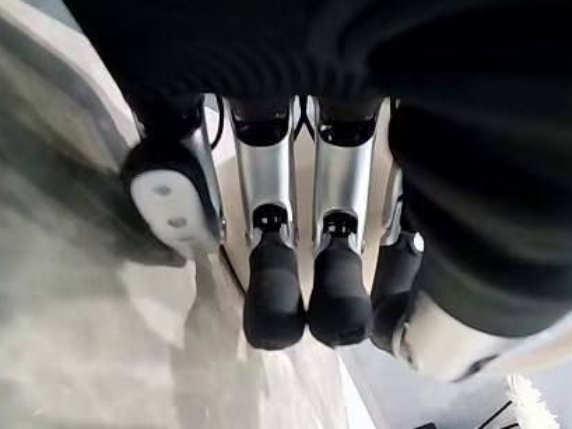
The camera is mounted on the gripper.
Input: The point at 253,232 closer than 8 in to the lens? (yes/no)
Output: Yes.
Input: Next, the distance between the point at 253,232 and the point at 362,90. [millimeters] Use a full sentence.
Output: The direct distance between the point at 253,232 and the point at 362,90 works out to 74 mm.
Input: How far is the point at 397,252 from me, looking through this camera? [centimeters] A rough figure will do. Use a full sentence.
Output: The point at 397,252 appears at a camera distance of 13 cm.
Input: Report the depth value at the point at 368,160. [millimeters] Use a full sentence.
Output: The z-distance from the camera to the point at 368,160 is 120 mm.
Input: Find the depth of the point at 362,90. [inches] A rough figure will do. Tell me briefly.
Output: The point at 362,90 sits 3 in from the camera.
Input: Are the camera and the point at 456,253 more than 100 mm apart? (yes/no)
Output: No.
